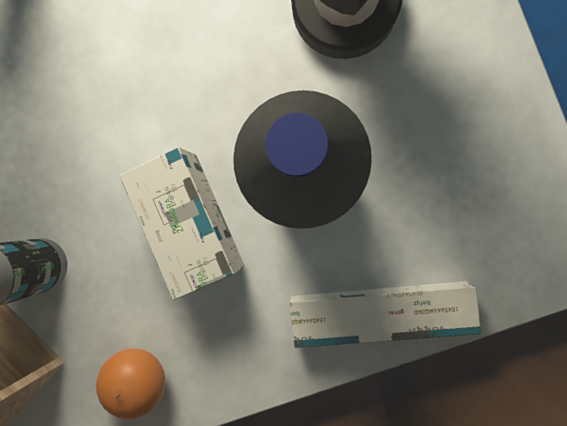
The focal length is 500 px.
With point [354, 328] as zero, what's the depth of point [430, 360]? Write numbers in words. sixteen centimetres
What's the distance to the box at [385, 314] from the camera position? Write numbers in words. fifty-one centimetres
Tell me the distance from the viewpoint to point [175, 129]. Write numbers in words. fifty-six centimetres
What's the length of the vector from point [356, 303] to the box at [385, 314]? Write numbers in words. three centimetres
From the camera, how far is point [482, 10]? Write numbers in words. fifty-four centimetres
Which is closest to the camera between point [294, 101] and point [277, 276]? point [294, 101]
